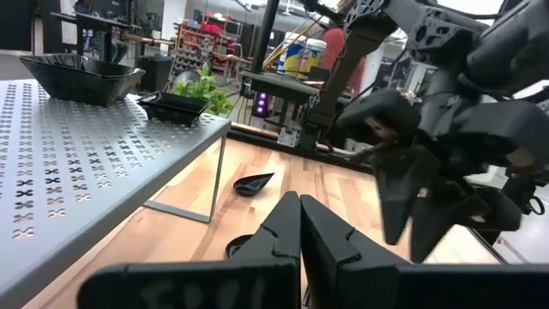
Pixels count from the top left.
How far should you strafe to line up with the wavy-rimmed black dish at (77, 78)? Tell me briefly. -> It's 0.214 m to the left.
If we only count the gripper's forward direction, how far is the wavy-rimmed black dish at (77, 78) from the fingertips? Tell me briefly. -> Estimated 0.193 m.
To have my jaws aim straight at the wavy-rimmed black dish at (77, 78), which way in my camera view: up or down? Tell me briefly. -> Up, as the camera sees it.
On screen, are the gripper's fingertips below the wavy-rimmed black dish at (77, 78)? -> Yes.
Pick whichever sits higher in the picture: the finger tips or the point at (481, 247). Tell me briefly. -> The finger tips are higher in the picture.
